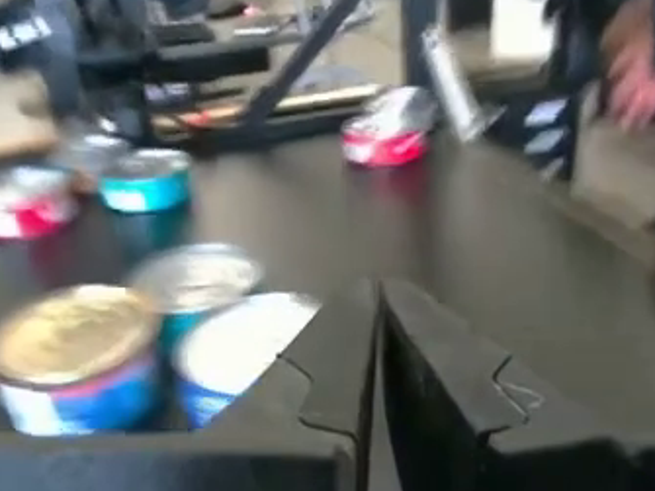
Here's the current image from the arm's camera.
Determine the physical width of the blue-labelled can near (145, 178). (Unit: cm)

8.0

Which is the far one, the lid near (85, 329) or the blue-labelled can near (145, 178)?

blue-labelled can

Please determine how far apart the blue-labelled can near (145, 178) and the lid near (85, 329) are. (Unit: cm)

25.3

